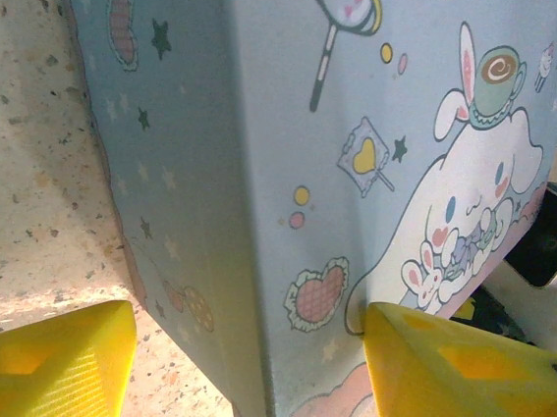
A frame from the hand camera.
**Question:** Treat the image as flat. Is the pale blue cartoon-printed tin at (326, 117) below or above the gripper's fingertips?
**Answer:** Above

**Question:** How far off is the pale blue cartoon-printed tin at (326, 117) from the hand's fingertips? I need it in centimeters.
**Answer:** Approximately 5.4 centimeters

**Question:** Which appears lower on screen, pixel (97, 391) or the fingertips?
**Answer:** Pixel (97, 391)

